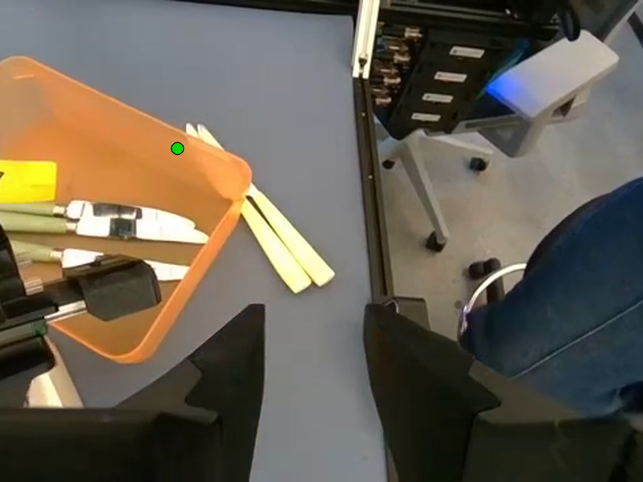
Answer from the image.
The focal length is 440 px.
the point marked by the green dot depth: 38.3cm
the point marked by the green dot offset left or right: 9.6cm left
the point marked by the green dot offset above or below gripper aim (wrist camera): 0.6cm up
